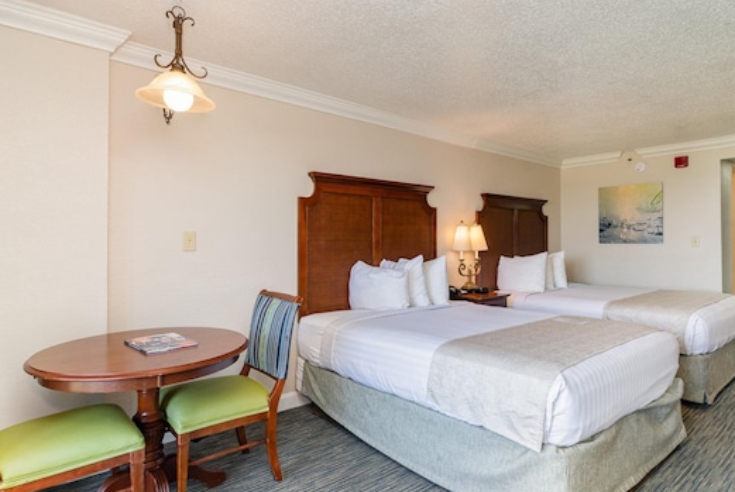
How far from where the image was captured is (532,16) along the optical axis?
2132mm

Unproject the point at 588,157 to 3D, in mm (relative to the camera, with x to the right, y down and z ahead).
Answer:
(2869, -1151, 5510)

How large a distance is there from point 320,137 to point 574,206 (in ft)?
12.8

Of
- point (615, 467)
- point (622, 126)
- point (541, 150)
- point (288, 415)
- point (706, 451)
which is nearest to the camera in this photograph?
point (615, 467)

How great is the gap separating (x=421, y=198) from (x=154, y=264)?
239 centimetres

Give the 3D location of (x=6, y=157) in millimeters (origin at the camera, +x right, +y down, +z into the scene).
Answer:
(-1767, -438, 2209)

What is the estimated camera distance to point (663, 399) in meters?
2.34

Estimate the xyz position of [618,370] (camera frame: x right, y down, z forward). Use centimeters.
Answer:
(118, 58, 201)

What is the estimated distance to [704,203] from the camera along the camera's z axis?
4569 mm

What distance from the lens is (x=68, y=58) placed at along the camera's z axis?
7.79 feet

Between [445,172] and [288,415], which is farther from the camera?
[445,172]

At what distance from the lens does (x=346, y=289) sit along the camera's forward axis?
11.8 ft

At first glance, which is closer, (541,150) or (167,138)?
(167,138)

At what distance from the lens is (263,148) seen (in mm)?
3186

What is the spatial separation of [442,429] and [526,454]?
0.45m

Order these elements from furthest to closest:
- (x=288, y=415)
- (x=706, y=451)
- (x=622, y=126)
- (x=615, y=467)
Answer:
1. (x=622, y=126)
2. (x=288, y=415)
3. (x=706, y=451)
4. (x=615, y=467)

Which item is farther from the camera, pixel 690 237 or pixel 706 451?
pixel 690 237

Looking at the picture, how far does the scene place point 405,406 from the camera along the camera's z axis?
2.38 m

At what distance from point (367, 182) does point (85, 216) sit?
6.69ft

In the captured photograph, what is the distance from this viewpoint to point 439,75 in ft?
9.65

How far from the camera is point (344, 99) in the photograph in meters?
3.48

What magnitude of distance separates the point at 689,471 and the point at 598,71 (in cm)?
242

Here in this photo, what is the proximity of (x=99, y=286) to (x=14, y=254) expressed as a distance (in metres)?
0.40
